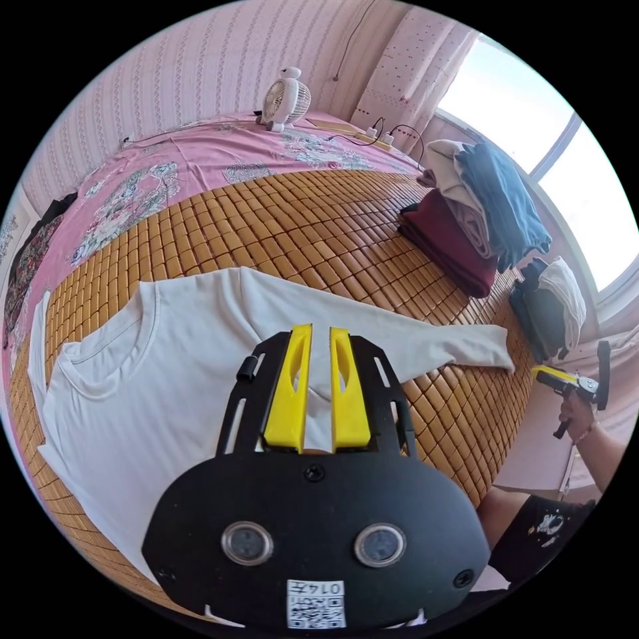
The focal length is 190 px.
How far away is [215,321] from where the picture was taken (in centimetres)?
29.9

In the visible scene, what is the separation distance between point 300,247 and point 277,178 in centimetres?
33.0

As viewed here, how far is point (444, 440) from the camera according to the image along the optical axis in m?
0.323

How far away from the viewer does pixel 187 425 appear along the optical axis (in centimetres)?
23.5

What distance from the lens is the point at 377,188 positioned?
609 mm

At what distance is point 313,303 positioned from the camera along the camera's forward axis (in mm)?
351

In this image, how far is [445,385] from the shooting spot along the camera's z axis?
1.221ft

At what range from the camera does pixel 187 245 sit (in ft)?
1.099

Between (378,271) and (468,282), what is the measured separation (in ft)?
0.957

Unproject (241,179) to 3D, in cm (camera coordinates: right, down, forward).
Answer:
(-25.8, -47.4, 46.1)

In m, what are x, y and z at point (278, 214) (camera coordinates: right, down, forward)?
(-0.110, -0.289, 0.429)

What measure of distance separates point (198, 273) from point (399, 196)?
794mm

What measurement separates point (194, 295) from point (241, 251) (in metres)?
0.138

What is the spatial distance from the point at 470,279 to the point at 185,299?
0.706 meters

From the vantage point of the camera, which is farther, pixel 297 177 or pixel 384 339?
pixel 297 177

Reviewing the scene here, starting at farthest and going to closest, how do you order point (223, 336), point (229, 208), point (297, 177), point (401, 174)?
point (401, 174) > point (297, 177) > point (229, 208) > point (223, 336)

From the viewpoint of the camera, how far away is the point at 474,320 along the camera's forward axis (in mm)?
476

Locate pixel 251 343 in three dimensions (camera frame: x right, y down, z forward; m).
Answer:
(-0.114, 0.028, 0.298)

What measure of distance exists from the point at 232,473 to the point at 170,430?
314mm

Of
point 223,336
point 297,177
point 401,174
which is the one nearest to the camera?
point 223,336

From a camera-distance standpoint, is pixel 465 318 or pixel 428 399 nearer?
pixel 428 399

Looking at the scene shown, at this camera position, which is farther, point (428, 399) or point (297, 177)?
point (297, 177)

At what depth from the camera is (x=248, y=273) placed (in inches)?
12.69
